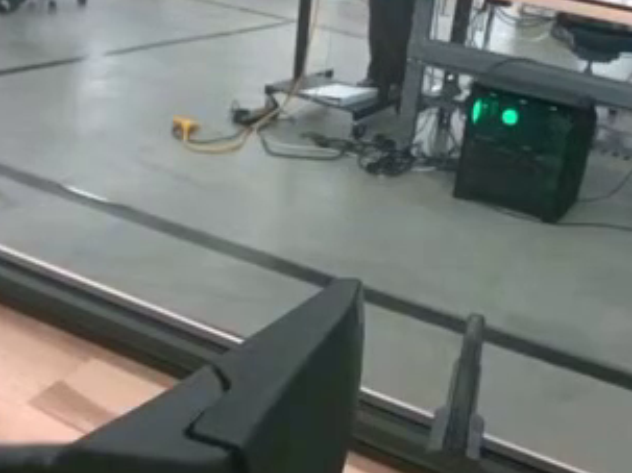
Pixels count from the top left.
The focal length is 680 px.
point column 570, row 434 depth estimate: 157.9 centimeters
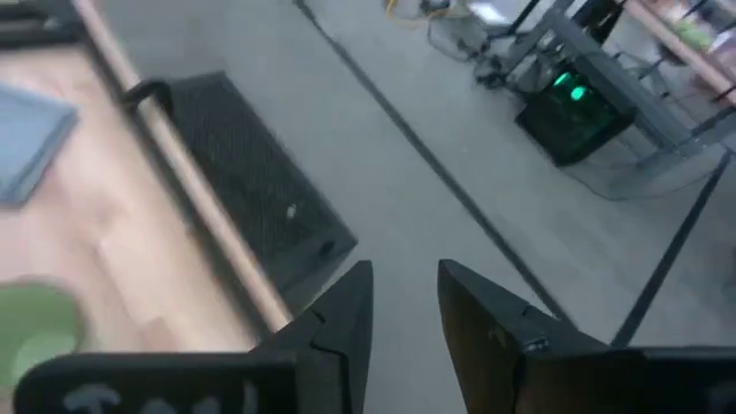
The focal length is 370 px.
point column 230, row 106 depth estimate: 94.4 centimeters
